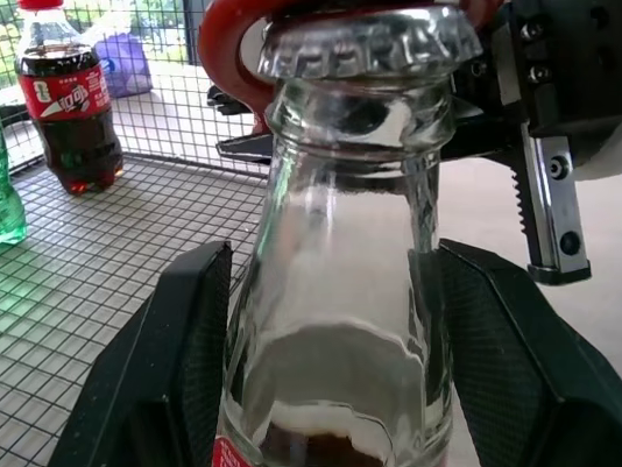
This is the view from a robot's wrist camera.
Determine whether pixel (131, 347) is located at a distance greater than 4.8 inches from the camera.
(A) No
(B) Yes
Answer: (A) No
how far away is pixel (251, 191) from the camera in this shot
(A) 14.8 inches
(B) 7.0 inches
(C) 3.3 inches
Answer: (A) 14.8 inches
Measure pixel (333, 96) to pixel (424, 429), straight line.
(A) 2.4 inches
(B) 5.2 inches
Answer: (A) 2.4 inches
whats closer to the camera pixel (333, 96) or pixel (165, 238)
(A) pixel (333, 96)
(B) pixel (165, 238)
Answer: (A) pixel (333, 96)
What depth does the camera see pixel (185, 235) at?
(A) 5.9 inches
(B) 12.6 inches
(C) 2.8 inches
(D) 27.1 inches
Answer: (B) 12.6 inches
